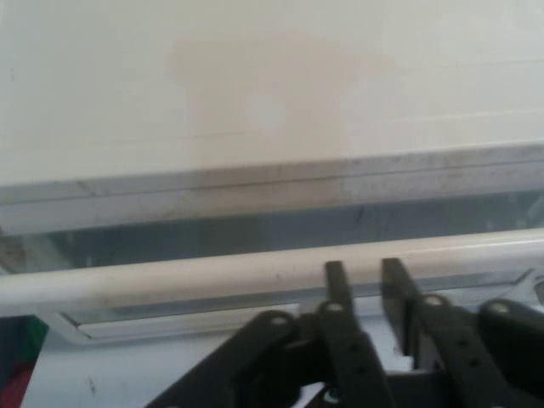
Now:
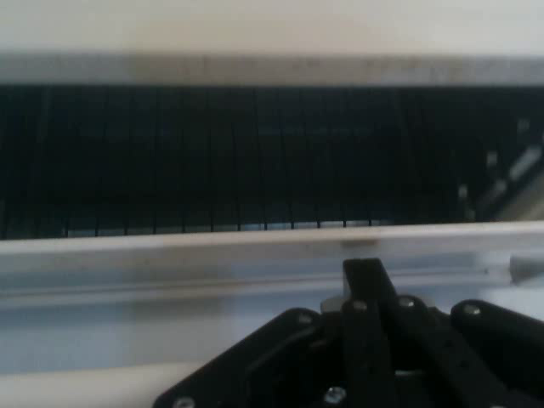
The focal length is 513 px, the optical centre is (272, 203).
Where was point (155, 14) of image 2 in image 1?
[246, 158]
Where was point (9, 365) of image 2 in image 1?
[115, 394]
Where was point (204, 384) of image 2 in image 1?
on the gripper
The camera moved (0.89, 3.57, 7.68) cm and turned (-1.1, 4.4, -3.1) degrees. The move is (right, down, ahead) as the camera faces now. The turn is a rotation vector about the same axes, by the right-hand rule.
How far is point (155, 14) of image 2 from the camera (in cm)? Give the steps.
Same point in image 1: (246, 158)
Lens distortion: small
Without the rotation = (246, 158) rotated by (1.1, -4.4, 3.1) degrees = (209, 145)
Shift in y = 145 - 14 = 131 px
Pixels from centre = 145 - 203 = -58 px
Depth = (focal length * move down - pixels from centre * move ahead) / shift = (513 * 3.57 - (-58) * 7.68) / 131 = (1831.41 - (-445.44)) / 131 = 2276.85 / 131 = 17.4 cm
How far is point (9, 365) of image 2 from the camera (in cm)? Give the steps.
Same point in image 1: (115, 394)
Lens distortion: small
Without the rotation = (115, 394) rotated by (1.1, -4.4, 3.1) degrees = (62, 378)
Shift in x = 62 - 9 = 53 px
Pixels from centre = 62 - 272 = -210 px
Depth = (focal length * move right - pixels from centre * move ahead) / shift = (513 * 0.89 - (-210) * 7.68) / 53 = (456.57 - (-1612.8)) / 53 = 2069.37 / 53 = 39.0 cm
